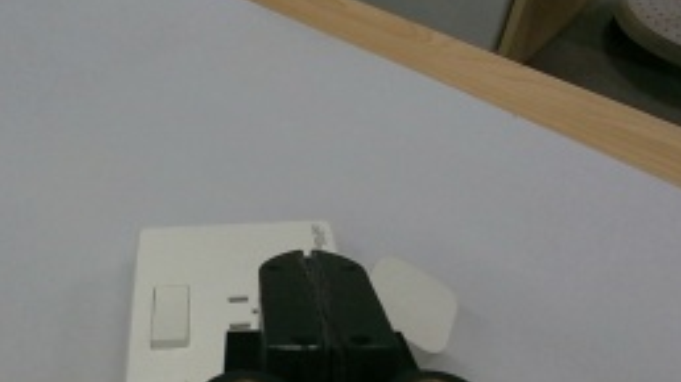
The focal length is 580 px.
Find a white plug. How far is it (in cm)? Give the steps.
Location: (415, 301)
Edges: (377, 263), (450, 336)
Span in the image = sqrt((450 - 377)^2 + (336 - 263)^2) = 103 px
Actual span ≈ 3.7 cm
Depth = focal length * actual span / span in the image = 580 * 3.7 / 103 = 20.8 cm
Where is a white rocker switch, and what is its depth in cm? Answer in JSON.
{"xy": [170, 312], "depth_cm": 22.2}
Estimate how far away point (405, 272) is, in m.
0.219
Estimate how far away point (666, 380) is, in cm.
23.2
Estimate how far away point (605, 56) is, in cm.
152.5
